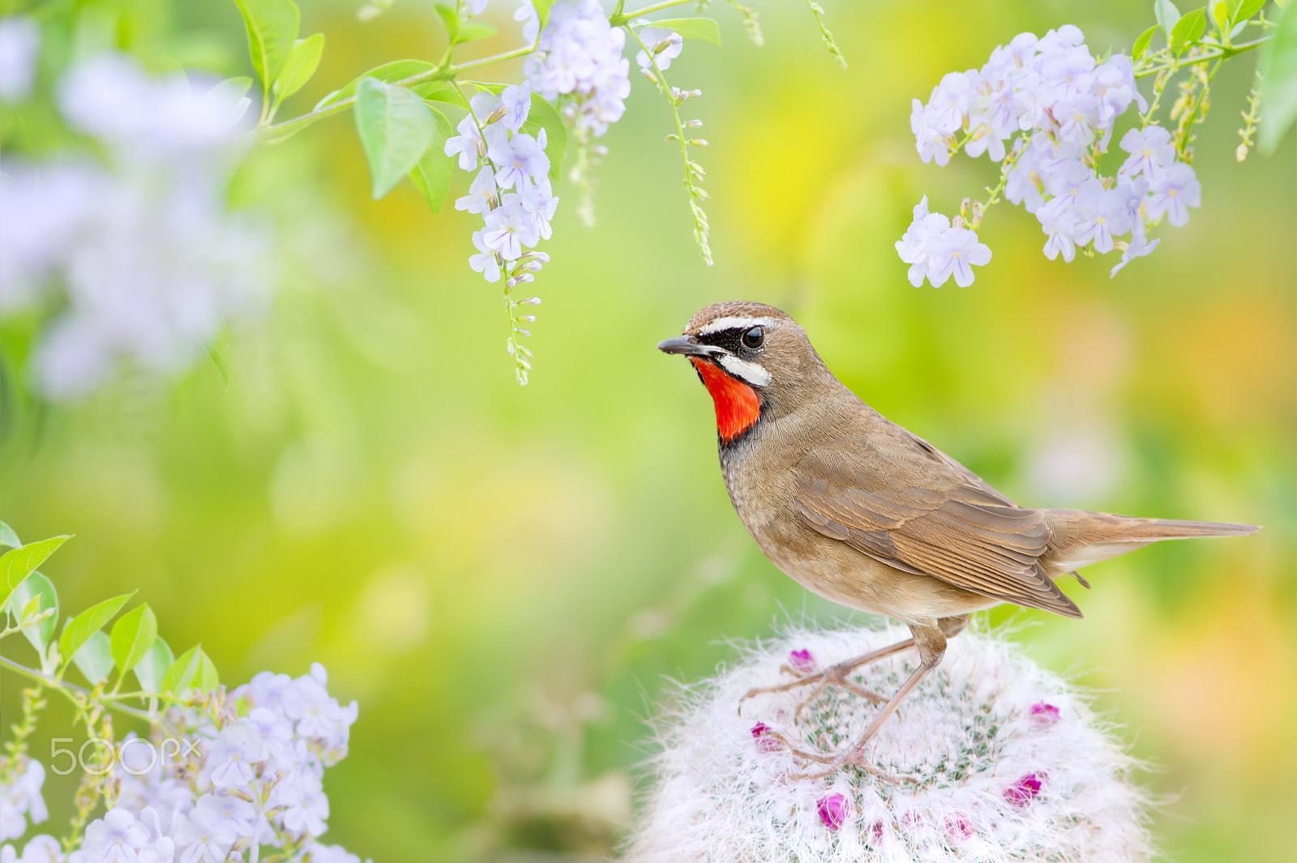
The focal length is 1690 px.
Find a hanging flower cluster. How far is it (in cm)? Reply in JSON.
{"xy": [1047, 155], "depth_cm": 38.2}
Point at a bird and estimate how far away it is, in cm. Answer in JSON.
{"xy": [881, 503], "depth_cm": 43.7}
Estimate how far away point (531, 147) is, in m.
0.37
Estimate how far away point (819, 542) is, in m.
0.43
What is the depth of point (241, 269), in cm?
29.6
